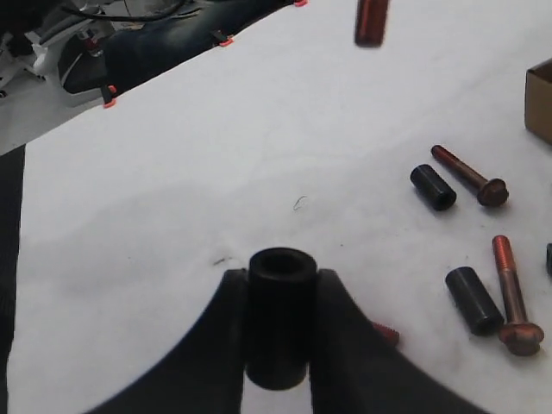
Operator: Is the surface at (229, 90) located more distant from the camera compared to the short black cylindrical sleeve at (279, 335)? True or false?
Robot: true
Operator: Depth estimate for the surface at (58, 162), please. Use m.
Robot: approx. 0.53m
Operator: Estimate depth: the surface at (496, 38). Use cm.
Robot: approx. 43cm
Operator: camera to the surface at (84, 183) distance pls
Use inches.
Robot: approx. 19in
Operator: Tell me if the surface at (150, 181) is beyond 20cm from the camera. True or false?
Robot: true
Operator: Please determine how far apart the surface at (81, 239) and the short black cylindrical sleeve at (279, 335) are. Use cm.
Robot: approx. 35cm
